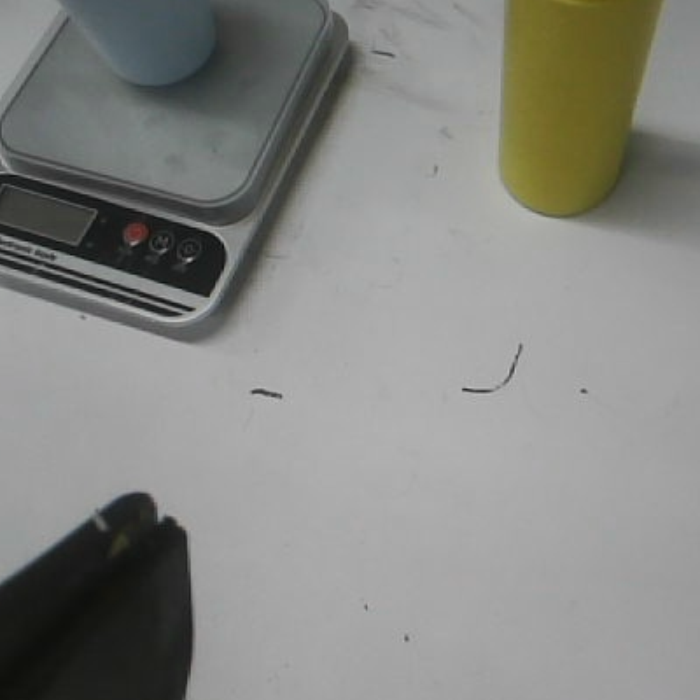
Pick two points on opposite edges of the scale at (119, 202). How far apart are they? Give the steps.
Physical size ~ 15.1 cm
Edges: (19, 75), (280, 194)
Size in the image = sqrt((280 - 19)**2 + (194 - 75)**2) = 287 px
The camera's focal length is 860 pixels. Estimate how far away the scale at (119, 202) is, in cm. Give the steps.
Depth = focal length * physical size / size in the image = 860 * 15.1 / 287 = 45.2 cm
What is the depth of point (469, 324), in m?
0.419
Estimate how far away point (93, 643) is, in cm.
9.1
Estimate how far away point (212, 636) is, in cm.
35.8
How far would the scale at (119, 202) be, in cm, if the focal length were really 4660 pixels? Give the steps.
Depth = focal length * physical size / size in the image = 4660 * 15.1 / 287 = 245.2 cm
